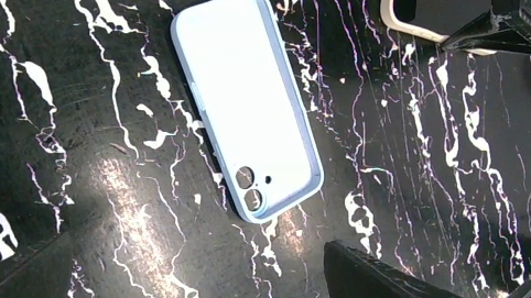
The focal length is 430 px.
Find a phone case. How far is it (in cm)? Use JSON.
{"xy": [229, 46], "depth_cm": 29.1}
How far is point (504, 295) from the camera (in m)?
0.455
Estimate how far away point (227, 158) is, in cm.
28.8
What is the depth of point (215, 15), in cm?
28.4
